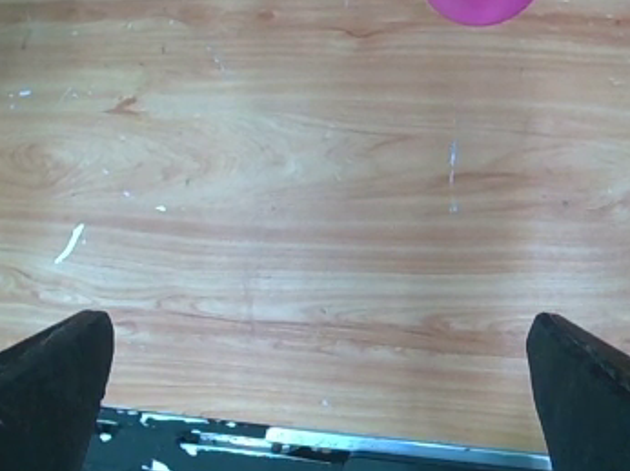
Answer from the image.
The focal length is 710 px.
As far as I can tell, the spot at pixel (51, 266) is 49.2 centimeters from the camera.
Between the spot at pixel (565, 430) and the spot at pixel (510, 44), the one lying at greater depth is the spot at pixel (510, 44).
The range from the camera to the spot at pixel (421, 70) is 42.2 centimeters.
The real-world distance between the spot at pixel (565, 430) and the spot at pixel (128, 51) is approximately 41.1 centimeters.
Along the camera's viewing axis, the spot at pixel (88, 344) is 14.0 centimeters out.
Of the spot at pixel (579, 246) and the spot at pixel (128, 51), the lower depth value goes to the spot at pixel (579, 246).
Taking depth into account, the spot at pixel (51, 266) and the spot at pixel (510, 44) are 33.3 centimeters apart.
